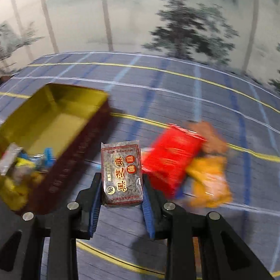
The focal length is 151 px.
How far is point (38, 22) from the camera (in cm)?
88.3
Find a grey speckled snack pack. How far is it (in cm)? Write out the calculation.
Position in the image: (122, 174)
Opposite edges: (102, 174), (141, 172)
Apparent size = sqrt((141 - 102)^2 + (174 - 172)^2) = 39 px
Physical size ≈ 2.9 cm
Distance = focal length * physical size / apparent size = 151 * 2.9 / 39 = 11.2 cm
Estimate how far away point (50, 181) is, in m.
0.166
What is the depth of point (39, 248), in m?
0.052
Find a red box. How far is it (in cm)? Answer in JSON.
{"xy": [170, 158], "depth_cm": 18.0}
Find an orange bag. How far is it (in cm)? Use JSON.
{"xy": [209, 184], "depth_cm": 15.2}
